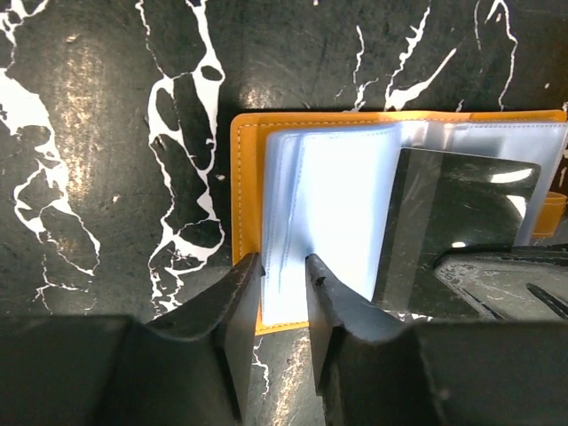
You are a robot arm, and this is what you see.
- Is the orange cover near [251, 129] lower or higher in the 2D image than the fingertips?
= higher
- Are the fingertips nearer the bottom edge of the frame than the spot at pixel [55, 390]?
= no
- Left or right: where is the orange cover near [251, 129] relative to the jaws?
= left
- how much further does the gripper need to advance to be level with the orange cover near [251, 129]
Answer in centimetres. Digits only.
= 2.3
